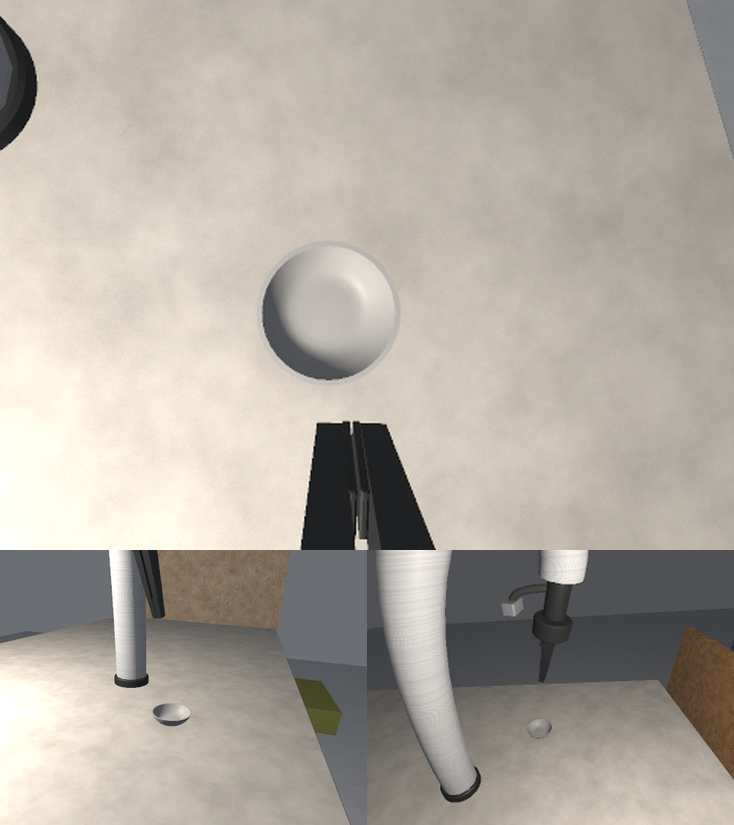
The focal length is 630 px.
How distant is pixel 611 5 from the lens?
0.400 m

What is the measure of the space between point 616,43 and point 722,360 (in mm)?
207

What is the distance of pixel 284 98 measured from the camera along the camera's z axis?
365 mm

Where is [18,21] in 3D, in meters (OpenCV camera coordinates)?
(-0.197, -0.143, 0.341)

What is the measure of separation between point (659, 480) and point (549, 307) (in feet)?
0.410

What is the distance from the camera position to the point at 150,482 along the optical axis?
0.344 m

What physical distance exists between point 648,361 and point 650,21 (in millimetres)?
211

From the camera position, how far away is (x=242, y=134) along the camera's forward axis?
0.360 metres

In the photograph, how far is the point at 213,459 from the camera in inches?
13.79

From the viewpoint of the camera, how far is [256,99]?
1.187 feet

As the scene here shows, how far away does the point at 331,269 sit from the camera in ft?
1.179

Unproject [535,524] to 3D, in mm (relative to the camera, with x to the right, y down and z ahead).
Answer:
(100, 149, 380)

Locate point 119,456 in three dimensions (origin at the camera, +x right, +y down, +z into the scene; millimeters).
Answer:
(-138, 101, 342)

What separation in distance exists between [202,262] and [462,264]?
153mm

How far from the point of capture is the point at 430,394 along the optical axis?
372 millimetres

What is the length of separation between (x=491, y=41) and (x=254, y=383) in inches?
9.83

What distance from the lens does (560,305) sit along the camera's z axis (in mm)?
388
